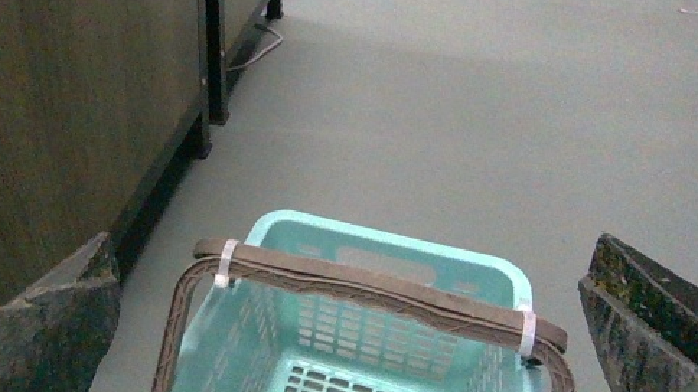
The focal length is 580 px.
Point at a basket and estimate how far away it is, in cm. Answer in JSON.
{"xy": [351, 345], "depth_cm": 65.7}
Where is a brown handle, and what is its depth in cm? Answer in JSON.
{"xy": [489, 323], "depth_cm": 37.2}
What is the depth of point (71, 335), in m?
0.083
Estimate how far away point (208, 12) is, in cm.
96.3
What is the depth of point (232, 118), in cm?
119.7
